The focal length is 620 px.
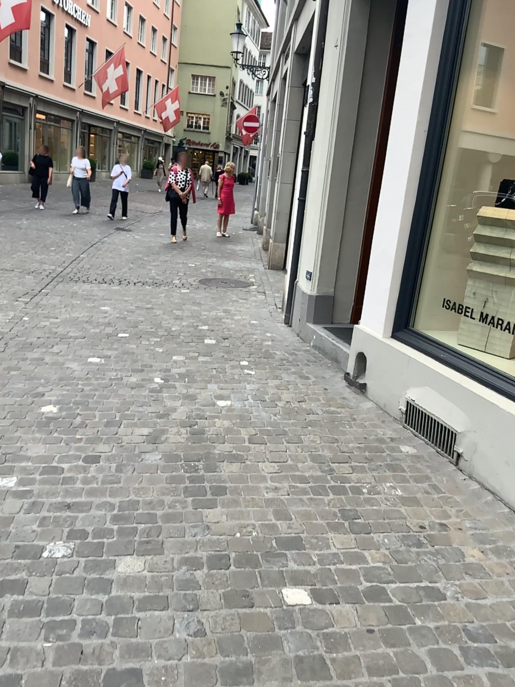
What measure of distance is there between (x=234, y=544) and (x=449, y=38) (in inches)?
118

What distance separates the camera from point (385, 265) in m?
3.87

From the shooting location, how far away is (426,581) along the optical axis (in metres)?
2.21

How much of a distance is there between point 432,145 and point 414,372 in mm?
1347

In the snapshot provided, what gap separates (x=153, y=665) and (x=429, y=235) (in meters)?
2.93

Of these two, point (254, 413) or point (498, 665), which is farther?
point (254, 413)

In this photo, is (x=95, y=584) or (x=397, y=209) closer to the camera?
(x=95, y=584)

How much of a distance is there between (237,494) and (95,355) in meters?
2.16

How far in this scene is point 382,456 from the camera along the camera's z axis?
126 inches

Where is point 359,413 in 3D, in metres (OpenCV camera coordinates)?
(0.62, 0.42, 3.78)

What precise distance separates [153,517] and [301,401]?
1.62 meters

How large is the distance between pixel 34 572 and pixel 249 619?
75 cm

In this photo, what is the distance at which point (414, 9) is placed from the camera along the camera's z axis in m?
3.58

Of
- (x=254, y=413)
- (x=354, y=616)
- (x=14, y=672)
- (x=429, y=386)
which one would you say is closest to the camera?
(x=14, y=672)

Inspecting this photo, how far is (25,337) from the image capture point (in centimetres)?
476

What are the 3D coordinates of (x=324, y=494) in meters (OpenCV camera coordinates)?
(0.30, 0.67, 2.78)

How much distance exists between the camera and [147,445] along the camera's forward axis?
3140 mm

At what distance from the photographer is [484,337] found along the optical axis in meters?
3.62

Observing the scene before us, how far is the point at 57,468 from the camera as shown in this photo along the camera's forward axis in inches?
111

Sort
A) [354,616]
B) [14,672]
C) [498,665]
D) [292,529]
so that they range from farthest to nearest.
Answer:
[292,529] → [354,616] → [498,665] → [14,672]

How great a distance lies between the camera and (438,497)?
2.82 metres

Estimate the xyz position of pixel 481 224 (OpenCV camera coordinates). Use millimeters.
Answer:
(1265, -672, 3487)
